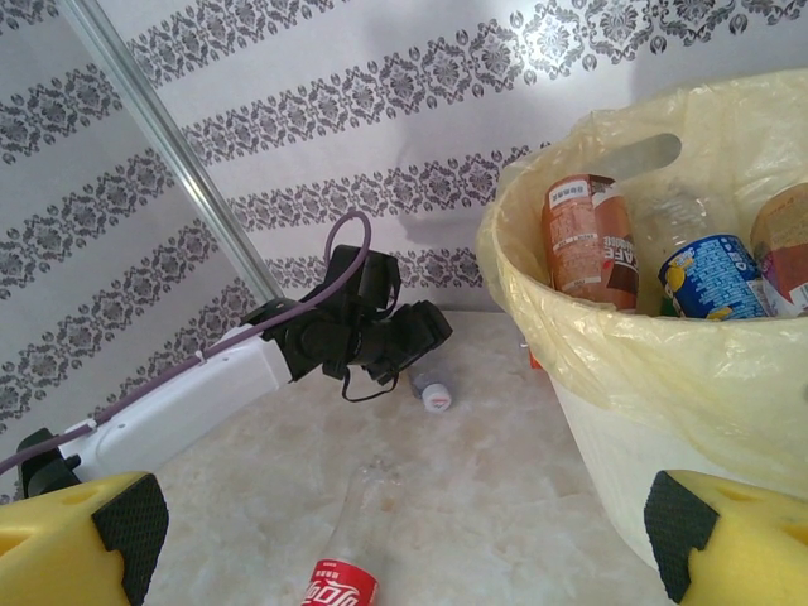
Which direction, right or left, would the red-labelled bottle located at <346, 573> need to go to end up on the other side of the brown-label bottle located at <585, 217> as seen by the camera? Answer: right
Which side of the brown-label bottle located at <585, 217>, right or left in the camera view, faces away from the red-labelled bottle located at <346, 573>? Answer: right
